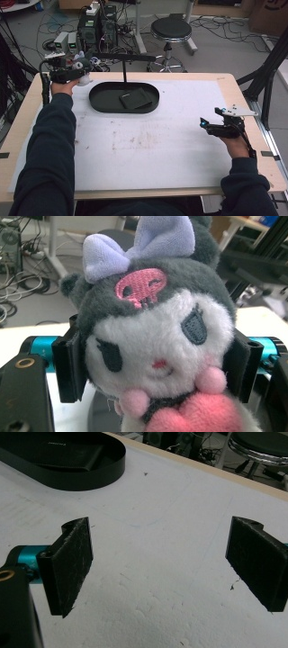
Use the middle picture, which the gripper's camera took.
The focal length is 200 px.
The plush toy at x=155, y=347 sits 6.7 cm from the camera.
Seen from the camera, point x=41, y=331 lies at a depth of 29.2 cm.
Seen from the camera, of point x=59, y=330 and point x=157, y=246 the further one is point x=59, y=330.
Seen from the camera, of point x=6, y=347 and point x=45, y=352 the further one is point x=6, y=347.
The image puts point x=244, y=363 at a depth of 7.4 cm.
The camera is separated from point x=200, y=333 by 6.9 cm.
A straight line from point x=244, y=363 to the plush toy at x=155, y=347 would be 3.4 cm long.
